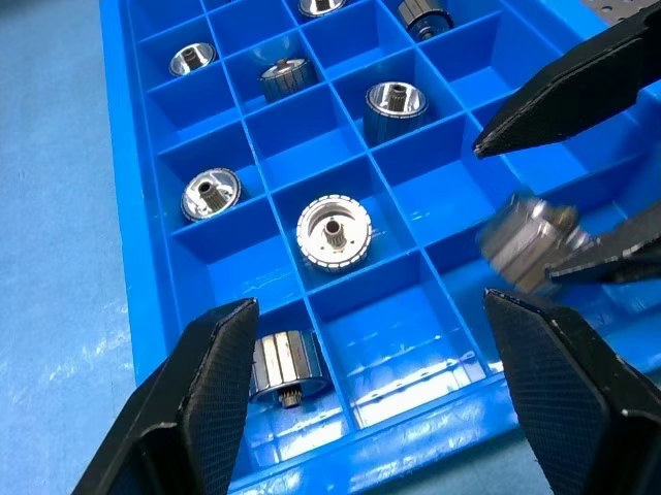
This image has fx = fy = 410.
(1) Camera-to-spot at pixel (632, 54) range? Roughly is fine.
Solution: 116 mm or so.
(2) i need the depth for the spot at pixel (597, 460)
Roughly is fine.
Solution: 64 mm.
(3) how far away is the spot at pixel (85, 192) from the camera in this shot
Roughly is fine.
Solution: Around 274 mm.
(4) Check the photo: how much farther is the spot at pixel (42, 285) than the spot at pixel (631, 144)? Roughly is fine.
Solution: 78 mm behind.
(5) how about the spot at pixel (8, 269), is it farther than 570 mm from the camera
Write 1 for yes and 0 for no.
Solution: 0
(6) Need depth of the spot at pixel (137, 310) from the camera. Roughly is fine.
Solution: Around 150 mm.
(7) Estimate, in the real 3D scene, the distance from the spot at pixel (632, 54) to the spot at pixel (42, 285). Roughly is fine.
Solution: My estimate is 304 mm.
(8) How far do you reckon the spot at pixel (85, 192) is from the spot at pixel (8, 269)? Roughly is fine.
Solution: Somewhere around 68 mm.
